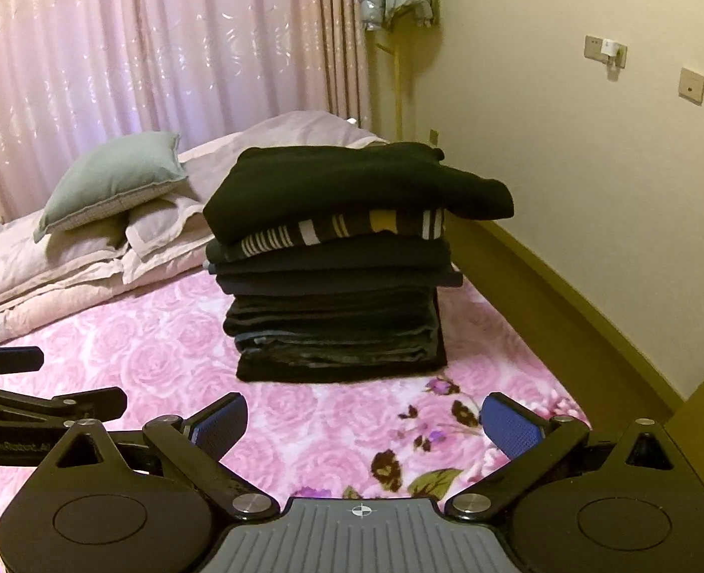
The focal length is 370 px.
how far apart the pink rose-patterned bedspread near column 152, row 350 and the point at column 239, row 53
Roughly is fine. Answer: approx 159 cm
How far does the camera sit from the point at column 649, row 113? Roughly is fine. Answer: The camera is 83 cm from the point at column 649, row 113.
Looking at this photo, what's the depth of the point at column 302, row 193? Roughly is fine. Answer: Roughly 43 cm from the viewpoint.
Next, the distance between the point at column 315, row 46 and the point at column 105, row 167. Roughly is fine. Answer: I'd say 140 cm.
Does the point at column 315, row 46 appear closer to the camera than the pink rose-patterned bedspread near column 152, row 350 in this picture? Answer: No.
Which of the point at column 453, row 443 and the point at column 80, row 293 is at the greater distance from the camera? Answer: My answer is the point at column 80, row 293.
